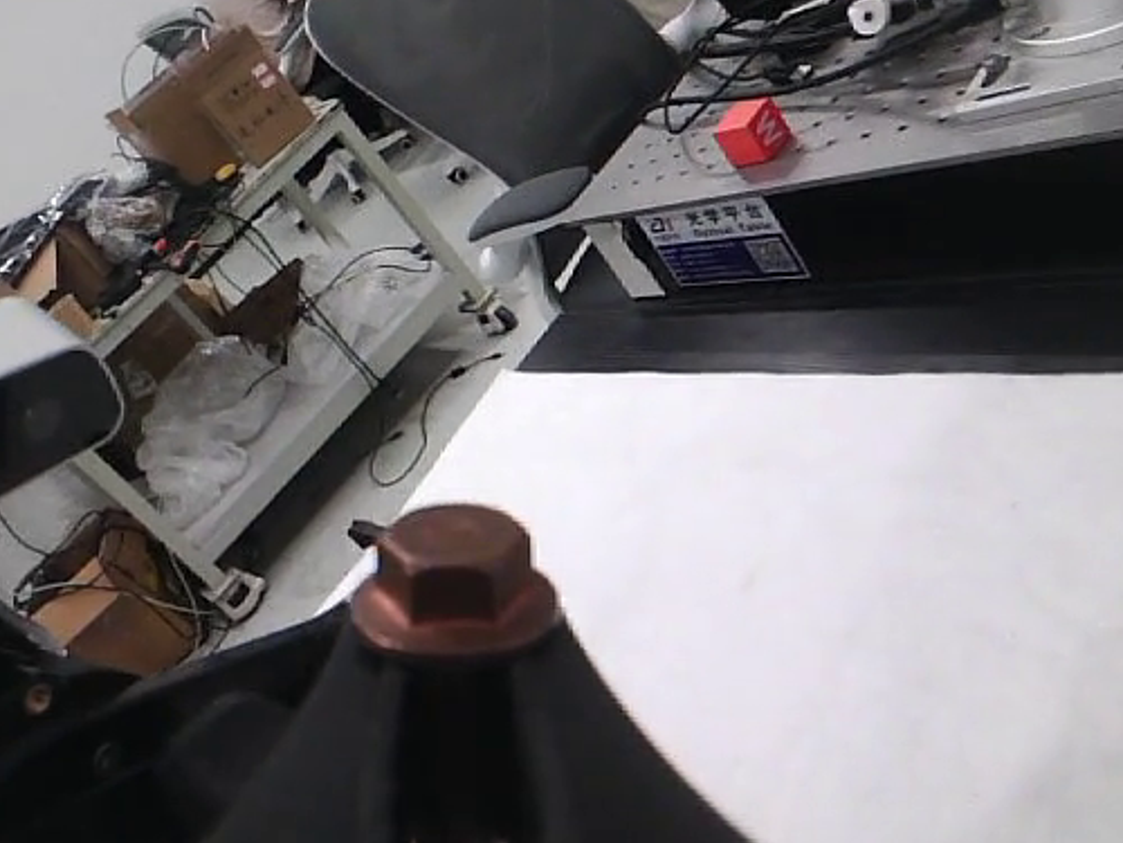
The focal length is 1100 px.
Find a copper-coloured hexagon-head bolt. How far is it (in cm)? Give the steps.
Position in the image: (457, 590)
Edge pixels: (455, 506), (455, 657)
Span in the image = 657 - 506 = 151 px
Physical span: about 1.5 cm
Distance from the camera = focal length * physical span / span in the image = 1100 * 1.5 / 151 = 10.9 cm
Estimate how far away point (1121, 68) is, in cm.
52.3
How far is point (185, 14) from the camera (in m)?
3.25
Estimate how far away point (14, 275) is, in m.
2.15
